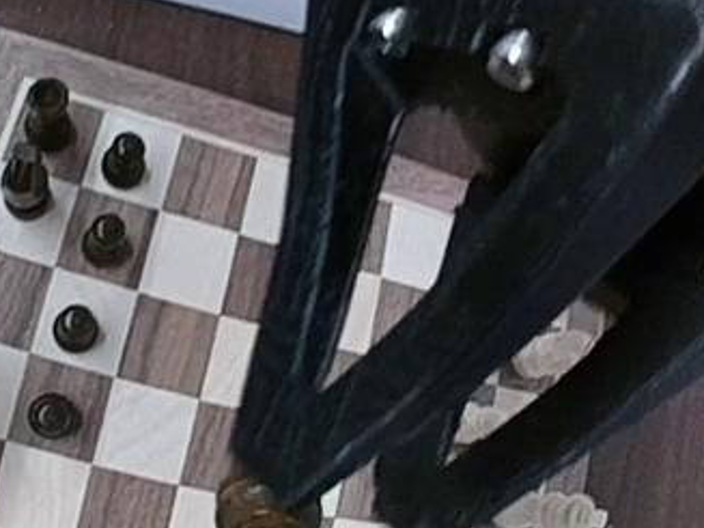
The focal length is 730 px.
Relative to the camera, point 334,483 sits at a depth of 8.9 cm.
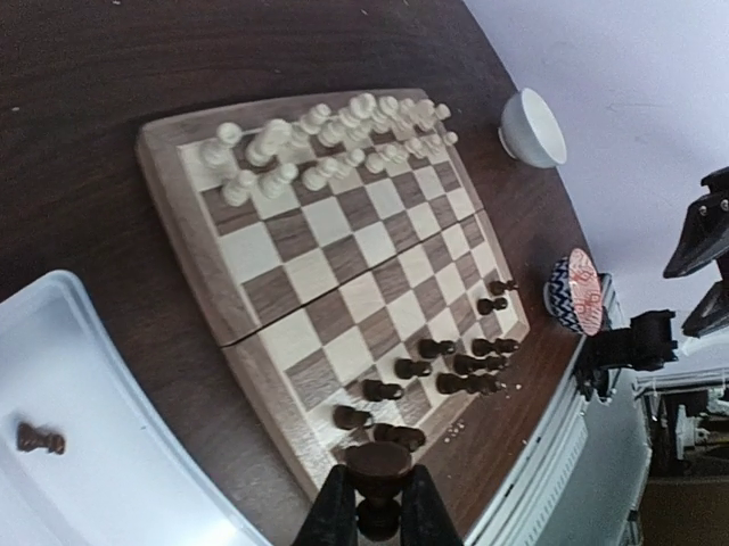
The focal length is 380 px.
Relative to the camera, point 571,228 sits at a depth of 60.6 cm.
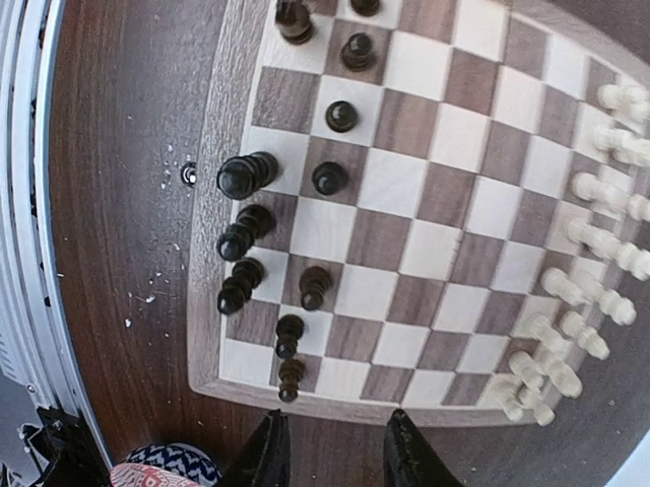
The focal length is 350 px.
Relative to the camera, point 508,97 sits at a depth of 15.3 cm.
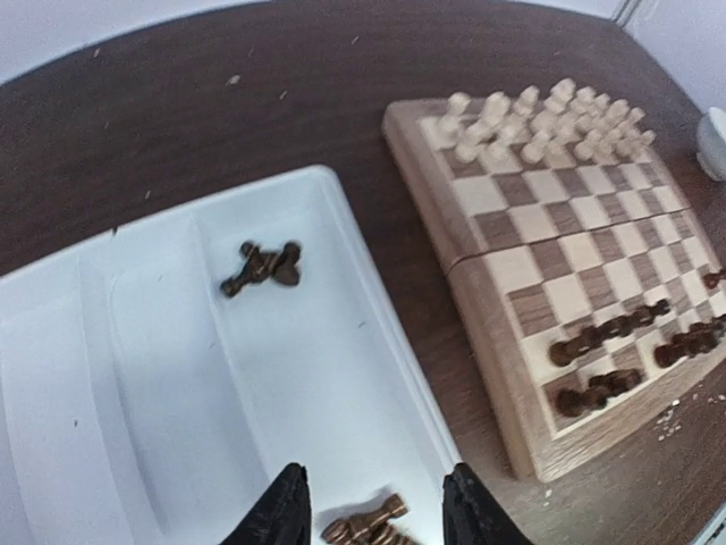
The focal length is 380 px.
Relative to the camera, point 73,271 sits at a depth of 19.0 cm.
